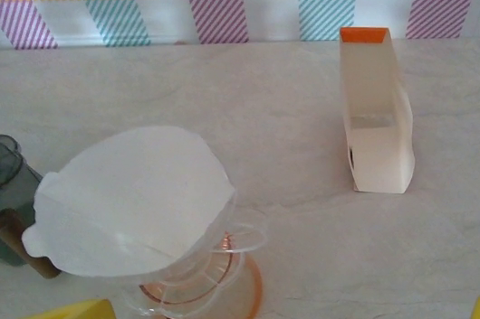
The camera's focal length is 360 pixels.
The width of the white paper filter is 10 centimeters.
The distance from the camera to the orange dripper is 25 centimeters.
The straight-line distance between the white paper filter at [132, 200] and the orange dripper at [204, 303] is 9 centimeters.
